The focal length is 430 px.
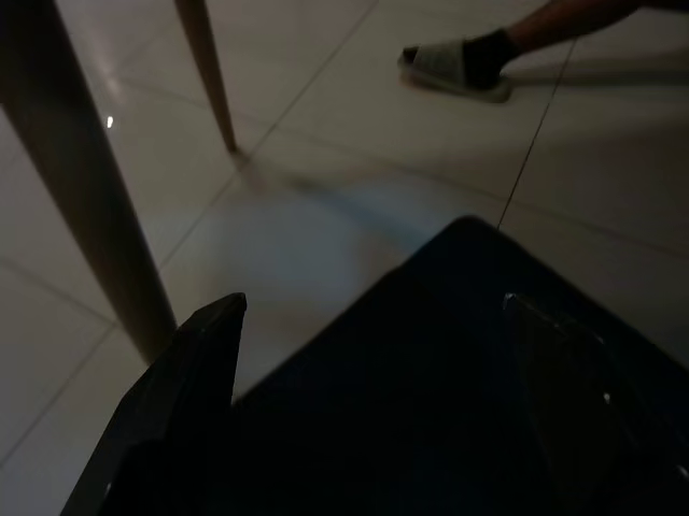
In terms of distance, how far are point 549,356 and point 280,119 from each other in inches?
44.34

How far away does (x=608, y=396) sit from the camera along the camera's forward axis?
0.235ft

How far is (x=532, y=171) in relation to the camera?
3.273 feet

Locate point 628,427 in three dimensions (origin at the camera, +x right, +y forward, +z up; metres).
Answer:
(0.043, 0.067, -0.026)

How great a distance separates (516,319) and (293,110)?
3.692 ft

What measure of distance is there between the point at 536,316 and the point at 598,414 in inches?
1.07

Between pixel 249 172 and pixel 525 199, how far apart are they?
62.8 cm

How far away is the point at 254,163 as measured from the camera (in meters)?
1.055

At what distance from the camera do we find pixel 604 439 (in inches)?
2.80

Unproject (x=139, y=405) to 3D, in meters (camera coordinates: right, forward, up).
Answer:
(-0.033, 0.071, -0.024)

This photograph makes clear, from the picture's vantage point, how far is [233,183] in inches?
41.13

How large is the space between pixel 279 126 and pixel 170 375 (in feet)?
3.648

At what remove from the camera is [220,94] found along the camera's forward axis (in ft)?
2.859

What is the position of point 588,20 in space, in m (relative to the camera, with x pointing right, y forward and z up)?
(0.529, 0.954, 0.505)

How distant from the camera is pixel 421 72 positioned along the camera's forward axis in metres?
1.115

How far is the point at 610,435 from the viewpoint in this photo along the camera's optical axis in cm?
6.9

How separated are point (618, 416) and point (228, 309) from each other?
0.078 m

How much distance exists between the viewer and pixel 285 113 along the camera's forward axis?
1143 millimetres
